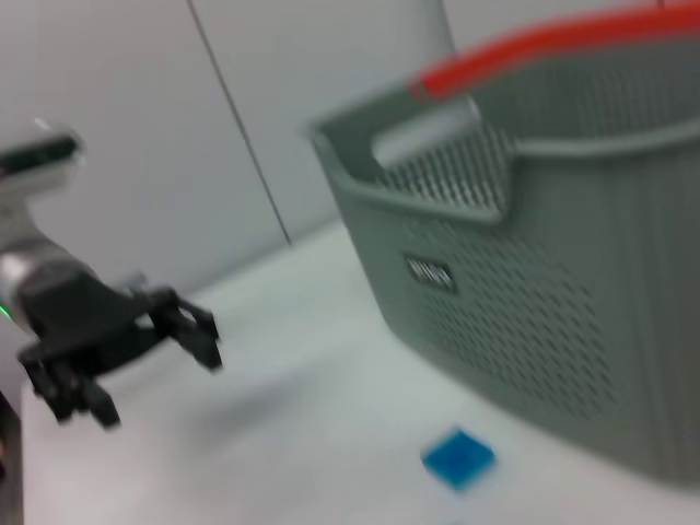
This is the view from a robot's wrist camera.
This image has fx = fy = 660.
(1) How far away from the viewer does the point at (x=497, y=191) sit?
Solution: 637 millimeters
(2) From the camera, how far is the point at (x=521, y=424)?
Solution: 415 millimeters
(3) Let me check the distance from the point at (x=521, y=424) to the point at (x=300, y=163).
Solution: 544 millimeters
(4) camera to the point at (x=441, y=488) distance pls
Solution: 389 millimeters
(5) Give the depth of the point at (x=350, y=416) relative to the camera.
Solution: 487 millimeters
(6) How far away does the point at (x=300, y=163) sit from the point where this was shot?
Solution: 874 millimeters
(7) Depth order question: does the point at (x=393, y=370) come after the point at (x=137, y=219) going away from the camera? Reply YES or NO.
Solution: NO
